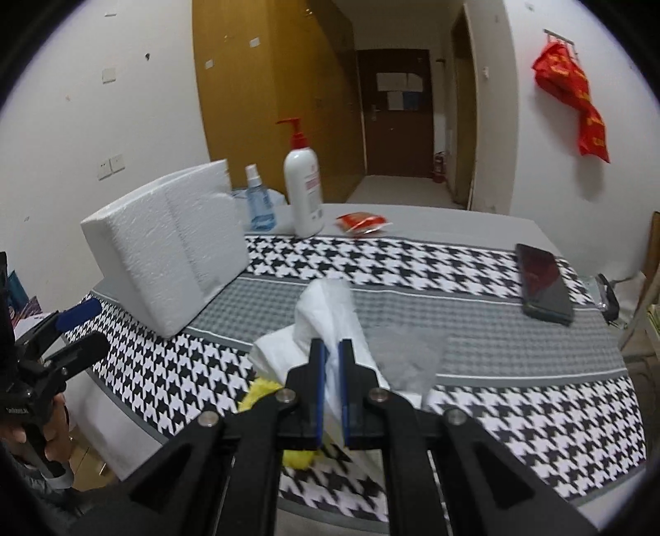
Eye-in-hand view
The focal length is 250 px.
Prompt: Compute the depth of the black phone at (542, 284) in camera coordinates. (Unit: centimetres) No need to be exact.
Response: 24 cm

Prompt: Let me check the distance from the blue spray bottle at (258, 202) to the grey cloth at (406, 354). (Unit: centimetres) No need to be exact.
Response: 38 cm

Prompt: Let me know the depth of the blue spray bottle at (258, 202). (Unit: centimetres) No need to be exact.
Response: 44 cm

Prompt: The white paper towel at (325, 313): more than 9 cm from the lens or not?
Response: Yes

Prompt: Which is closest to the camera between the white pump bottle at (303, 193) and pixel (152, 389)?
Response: Pixel (152, 389)

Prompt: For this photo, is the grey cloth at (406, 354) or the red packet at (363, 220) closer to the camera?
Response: The grey cloth

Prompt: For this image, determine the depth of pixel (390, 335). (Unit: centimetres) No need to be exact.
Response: 20 cm

